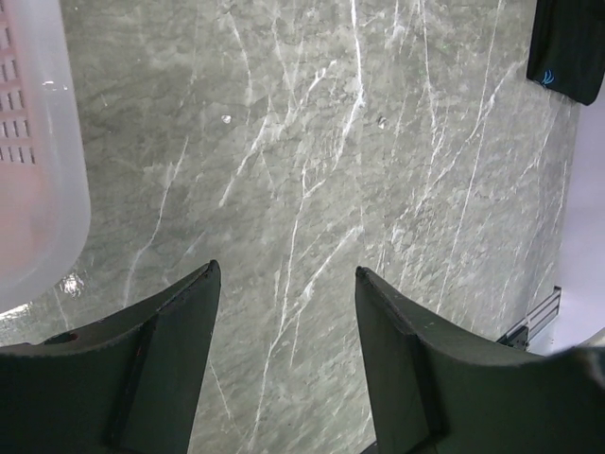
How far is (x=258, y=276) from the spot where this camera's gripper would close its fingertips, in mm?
183

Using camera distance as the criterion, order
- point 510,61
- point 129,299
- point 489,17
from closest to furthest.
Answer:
point 129,299 < point 489,17 < point 510,61

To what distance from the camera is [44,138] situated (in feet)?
0.432

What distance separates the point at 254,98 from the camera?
291 mm

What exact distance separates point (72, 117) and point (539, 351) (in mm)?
1024

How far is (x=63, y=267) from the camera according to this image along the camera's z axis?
141mm

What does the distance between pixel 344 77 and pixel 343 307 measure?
23.6cm

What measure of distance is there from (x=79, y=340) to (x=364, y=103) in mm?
343

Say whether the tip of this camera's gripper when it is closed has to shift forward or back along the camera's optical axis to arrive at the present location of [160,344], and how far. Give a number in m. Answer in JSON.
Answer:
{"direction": "back", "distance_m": 0.061}

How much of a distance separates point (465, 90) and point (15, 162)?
0.480m

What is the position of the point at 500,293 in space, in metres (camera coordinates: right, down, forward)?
(0.360, 0.116, 0.664)

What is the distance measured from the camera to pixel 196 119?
0.266 meters

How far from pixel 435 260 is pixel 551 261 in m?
0.473

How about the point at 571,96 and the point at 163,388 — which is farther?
the point at 571,96

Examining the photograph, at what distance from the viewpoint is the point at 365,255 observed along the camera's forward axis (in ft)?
1.348

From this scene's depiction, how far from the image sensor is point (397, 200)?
0.426m

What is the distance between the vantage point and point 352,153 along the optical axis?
1.208 feet

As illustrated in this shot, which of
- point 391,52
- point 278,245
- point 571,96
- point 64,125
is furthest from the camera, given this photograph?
point 571,96

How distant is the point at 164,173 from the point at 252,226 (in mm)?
86

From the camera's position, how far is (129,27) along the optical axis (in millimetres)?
230

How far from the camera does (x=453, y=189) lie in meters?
0.496

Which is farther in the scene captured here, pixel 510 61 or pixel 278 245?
pixel 510 61

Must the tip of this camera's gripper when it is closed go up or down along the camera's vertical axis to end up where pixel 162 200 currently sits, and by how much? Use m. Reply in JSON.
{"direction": "up", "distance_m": 0.038}

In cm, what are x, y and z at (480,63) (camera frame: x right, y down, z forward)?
(23.4, -21.6, 47.8)

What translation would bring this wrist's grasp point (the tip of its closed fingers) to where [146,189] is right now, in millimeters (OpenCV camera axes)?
(-101, -45, 106)

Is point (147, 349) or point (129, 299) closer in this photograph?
point (147, 349)

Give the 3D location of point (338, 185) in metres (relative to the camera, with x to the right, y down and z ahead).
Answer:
(0.037, -0.043, 0.366)
